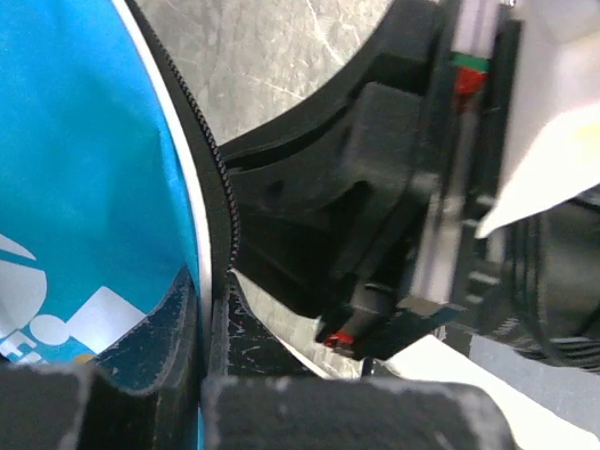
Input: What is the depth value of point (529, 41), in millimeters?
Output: About 102 mm
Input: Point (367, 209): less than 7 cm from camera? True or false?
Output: False
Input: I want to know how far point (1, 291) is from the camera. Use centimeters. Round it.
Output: About 18 cm
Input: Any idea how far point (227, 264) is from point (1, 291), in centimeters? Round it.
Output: About 12 cm
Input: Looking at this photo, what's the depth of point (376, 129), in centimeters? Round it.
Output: About 10 cm
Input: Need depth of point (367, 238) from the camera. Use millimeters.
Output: About 126 mm
